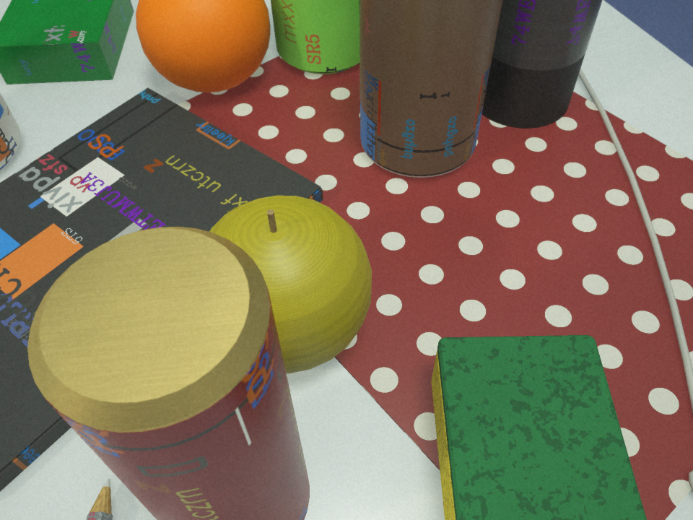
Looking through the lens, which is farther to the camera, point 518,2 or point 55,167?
point 55,167

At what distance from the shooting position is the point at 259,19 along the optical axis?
1.180 feet

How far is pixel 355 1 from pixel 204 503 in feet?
0.980

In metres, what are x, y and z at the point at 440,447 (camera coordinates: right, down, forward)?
(0.036, 0.072, 0.240)

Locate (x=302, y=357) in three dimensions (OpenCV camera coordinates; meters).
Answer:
(-0.017, 0.037, 0.238)

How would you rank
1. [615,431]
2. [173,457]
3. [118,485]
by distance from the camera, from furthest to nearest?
[118,485], [615,431], [173,457]

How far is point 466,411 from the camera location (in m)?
0.223

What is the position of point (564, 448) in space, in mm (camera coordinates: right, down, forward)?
(74, 65, 214)

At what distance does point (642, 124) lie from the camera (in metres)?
0.369

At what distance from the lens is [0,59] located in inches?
15.43

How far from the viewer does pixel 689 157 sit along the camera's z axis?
35.1 cm

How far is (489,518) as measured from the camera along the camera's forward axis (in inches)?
7.91

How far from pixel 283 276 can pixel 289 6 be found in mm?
209

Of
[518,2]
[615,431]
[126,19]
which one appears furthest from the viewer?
[126,19]

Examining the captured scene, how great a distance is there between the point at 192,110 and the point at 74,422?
0.289 meters

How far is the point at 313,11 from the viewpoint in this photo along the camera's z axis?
1.191 ft

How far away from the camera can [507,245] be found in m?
0.314

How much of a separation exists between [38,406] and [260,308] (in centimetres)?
16.7

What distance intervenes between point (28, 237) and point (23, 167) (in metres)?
0.068

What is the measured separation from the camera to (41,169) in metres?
0.342

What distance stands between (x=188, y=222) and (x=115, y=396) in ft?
0.658

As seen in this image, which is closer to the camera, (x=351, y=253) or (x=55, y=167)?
(x=351, y=253)

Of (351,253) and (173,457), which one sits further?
(351,253)
